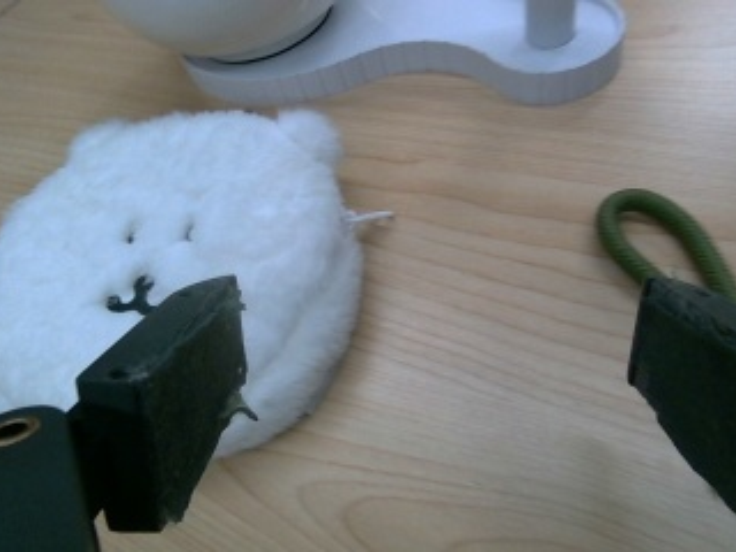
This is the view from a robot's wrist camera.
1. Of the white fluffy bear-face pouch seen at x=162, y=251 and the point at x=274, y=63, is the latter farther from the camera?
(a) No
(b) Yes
b
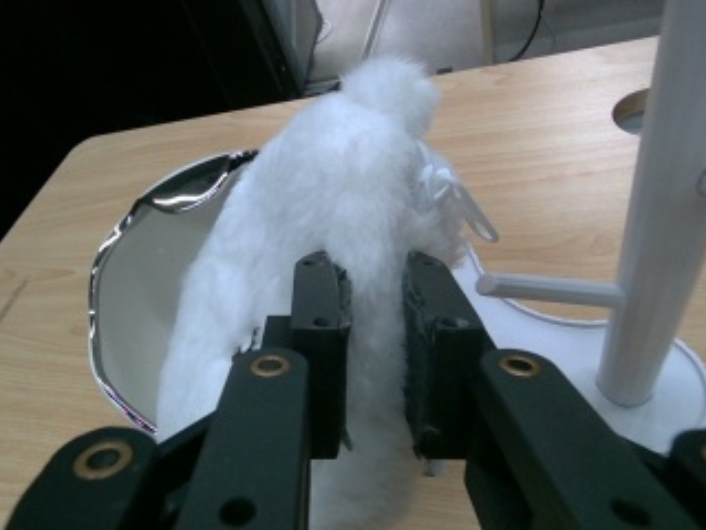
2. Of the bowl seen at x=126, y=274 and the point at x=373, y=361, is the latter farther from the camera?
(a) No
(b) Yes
a
